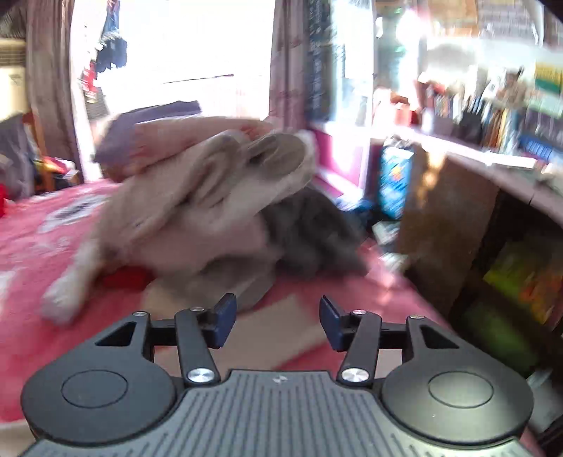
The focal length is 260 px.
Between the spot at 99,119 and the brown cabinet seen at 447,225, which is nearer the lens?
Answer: brown cabinet seen at 447,225
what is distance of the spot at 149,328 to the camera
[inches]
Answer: 3.0
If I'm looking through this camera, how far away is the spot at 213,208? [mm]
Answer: 226
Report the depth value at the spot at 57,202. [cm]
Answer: 66.2
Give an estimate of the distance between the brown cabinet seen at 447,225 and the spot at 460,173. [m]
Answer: 0.174
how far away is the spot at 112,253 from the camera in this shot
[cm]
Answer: 31.9
